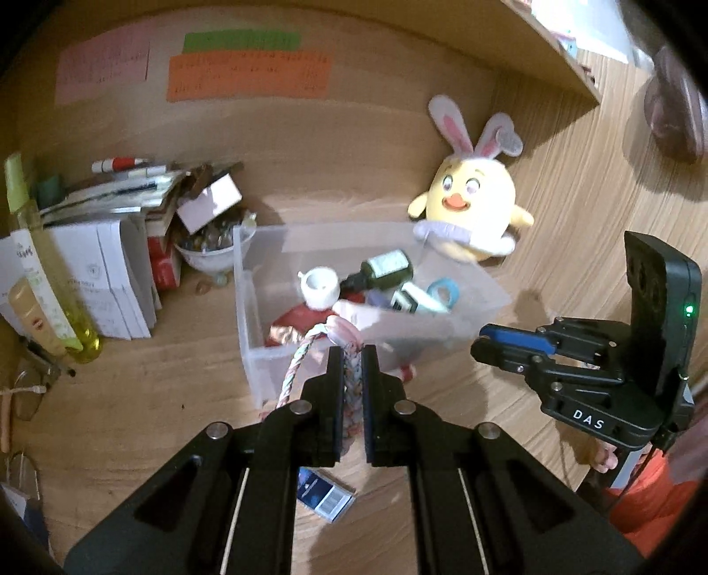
Quick one: the white tape roll narrower than 1.6 centimeters?
=> no
The white tape roll is where the plush yellow chick has to end up. Which way does it move, left or right?
=> left
Tell me whether the white tape roll needs to go down or up in the image to reach the plush yellow chick.
=> up
